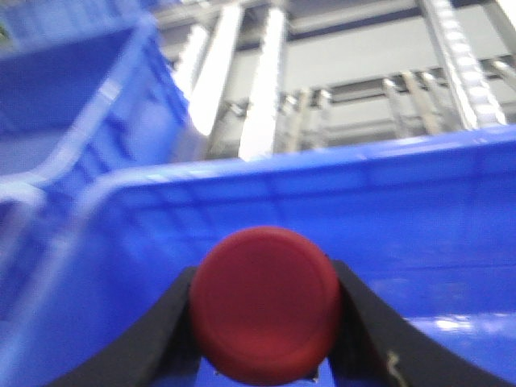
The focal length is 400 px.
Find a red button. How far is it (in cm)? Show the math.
Location: (266, 305)
Edge pixels: (190, 305), (340, 305)
Size in pixels = 340 - 190 = 150 px
Real size: about 3.5 cm
Distance from the camera = focal length * real size / size in pixels = 400 * 3.5 / 150 = 9.3 cm
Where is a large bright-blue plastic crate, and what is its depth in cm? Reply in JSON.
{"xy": [416, 213], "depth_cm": 30.4}
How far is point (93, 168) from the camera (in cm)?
39.6
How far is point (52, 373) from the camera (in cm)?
25.1
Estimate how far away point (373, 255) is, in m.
0.353
